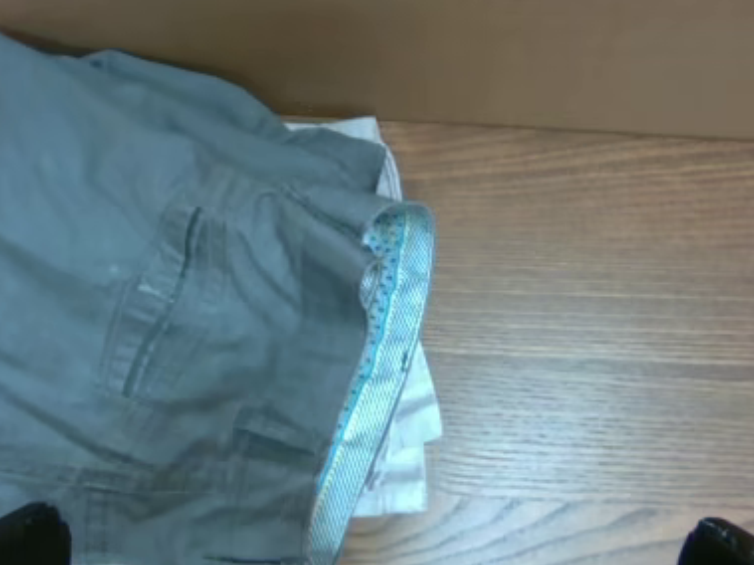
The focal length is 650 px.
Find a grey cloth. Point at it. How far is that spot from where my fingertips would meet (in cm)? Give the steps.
Where the fingertips would meet: at (371, 540), depth ≈ 9.5 cm
Grey cloth: at (174, 283), depth ≈ 35.9 cm
Ahead = object depth − fingertip depth = 35.9 − 9.5 = 26.4 cm
Right of the fingertips ≈ -11.2 cm
Down from the fingertips ≈ -4.9 cm
Distance = √(ahead² + right² + down²) = √(26.4² + (-11.2)² + (-4.9)²) = 29.1 cm
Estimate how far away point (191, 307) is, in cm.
35.9
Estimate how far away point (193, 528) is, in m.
0.290
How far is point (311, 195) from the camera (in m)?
0.329
